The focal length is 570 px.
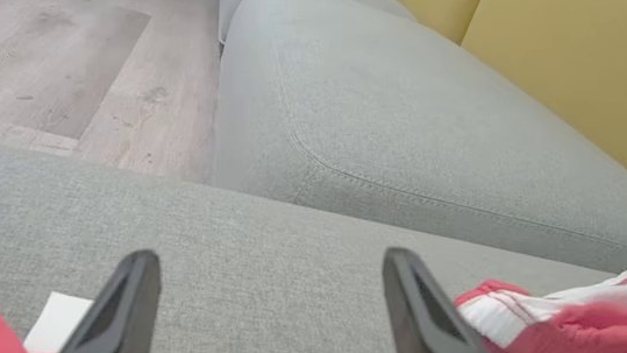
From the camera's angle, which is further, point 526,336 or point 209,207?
point 209,207

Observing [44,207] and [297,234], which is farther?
[297,234]

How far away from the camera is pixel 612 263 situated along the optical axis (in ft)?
2.01

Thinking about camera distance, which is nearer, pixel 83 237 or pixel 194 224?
pixel 83 237

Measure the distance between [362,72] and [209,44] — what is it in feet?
4.57

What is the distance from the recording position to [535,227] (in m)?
0.59

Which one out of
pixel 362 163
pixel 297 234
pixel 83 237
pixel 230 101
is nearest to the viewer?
pixel 83 237

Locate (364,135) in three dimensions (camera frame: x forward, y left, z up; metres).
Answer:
(0.594, -0.052, 0.041)

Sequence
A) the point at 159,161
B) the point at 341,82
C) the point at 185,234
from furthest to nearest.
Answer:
the point at 159,161, the point at 341,82, the point at 185,234

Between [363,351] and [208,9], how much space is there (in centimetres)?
249.7

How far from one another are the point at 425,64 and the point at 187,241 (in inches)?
29.06

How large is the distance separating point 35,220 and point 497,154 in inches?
20.44

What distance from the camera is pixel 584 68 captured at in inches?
43.07

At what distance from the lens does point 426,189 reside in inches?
22.09

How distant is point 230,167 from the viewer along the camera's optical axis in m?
0.72

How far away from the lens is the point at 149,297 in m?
0.09

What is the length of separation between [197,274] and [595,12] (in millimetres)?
1097

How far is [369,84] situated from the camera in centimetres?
73.1

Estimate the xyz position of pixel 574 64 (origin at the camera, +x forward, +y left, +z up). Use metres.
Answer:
(1.128, -0.490, 0.209)

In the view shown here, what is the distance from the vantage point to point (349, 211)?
0.54 meters

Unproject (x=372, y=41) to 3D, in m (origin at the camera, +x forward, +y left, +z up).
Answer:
(0.989, -0.098, 0.225)

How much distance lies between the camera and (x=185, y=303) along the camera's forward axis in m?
0.22

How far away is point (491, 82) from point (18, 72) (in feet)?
3.40
